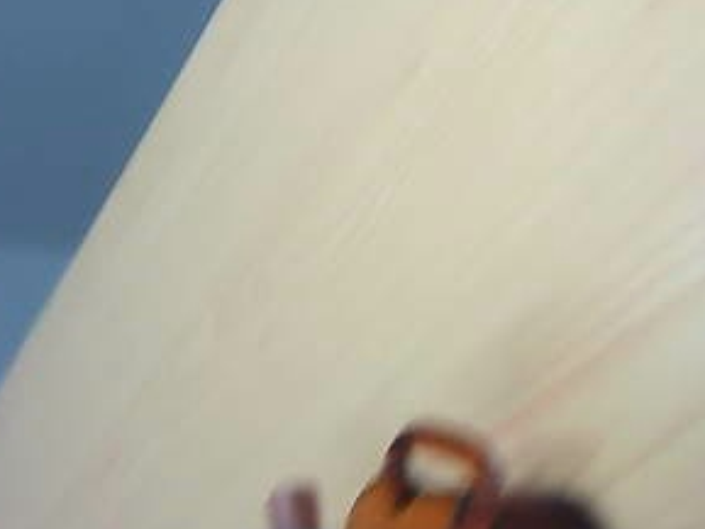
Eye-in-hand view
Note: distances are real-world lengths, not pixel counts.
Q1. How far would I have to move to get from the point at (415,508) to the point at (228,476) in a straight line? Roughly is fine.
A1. Approx. 27 cm.

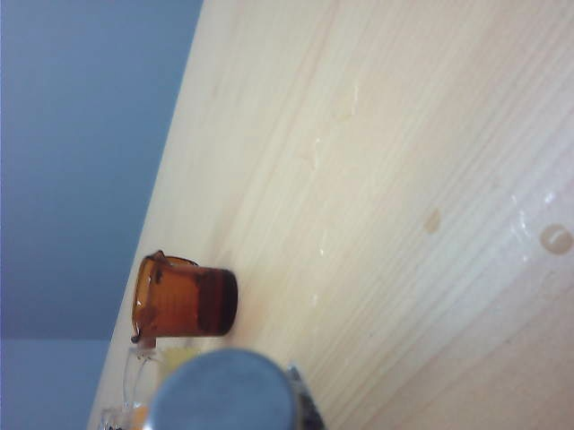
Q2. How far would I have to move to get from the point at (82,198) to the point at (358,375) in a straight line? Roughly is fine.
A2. Approx. 188 cm.

